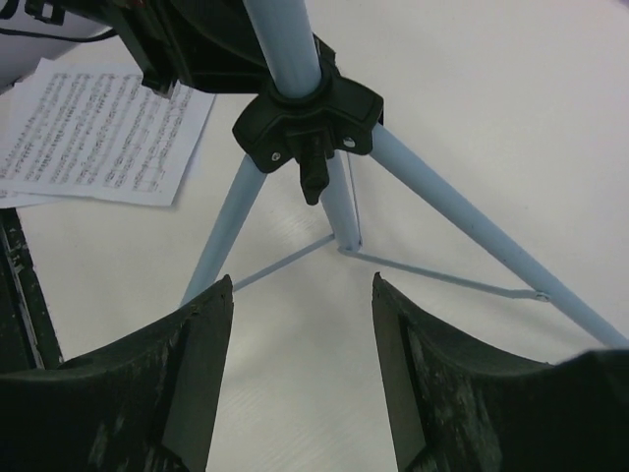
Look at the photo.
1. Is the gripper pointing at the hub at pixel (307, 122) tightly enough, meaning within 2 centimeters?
Nope.
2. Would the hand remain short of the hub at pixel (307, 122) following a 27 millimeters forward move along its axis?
Yep.
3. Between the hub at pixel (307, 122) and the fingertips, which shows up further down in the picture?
The fingertips.
